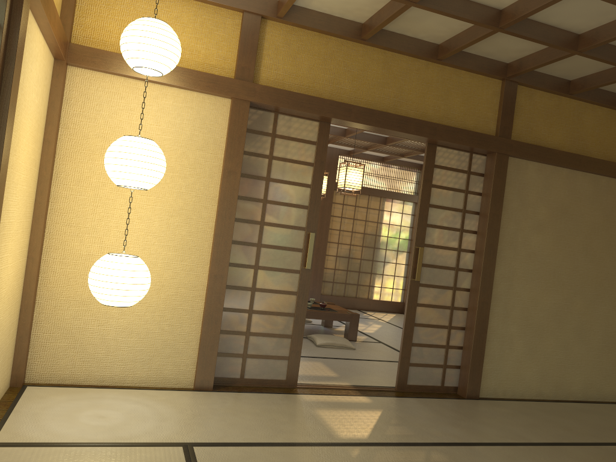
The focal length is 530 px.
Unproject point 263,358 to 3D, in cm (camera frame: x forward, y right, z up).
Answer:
(436, -37, -104)

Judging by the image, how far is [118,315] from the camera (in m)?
3.88

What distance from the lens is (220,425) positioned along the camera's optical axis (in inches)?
132

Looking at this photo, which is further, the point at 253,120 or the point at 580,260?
the point at 580,260

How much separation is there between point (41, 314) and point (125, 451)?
140 cm

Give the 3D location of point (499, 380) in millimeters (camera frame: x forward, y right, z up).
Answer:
(4951, 1778, -1387)

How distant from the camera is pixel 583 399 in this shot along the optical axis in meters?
5.27

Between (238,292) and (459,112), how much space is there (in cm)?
249

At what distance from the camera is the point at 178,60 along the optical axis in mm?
3280

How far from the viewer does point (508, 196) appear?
16.2ft

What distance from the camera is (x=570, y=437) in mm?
4027

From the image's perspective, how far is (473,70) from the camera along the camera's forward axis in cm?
470

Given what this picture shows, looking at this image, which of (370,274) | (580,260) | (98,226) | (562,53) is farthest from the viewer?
(370,274)

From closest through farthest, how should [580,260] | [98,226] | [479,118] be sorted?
[98,226] → [479,118] → [580,260]

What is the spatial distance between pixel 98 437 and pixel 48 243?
1.46m

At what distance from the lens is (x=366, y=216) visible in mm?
10332

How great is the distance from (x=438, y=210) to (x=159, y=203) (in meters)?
2.46

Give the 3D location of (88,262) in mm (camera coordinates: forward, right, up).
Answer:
(3806, -1564, -225)

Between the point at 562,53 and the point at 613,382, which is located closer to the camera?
the point at 562,53

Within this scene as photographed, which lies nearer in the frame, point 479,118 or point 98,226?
point 98,226

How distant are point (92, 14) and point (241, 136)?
1.33 m

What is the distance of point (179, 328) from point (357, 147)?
597 cm

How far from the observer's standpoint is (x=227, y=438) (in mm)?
3155
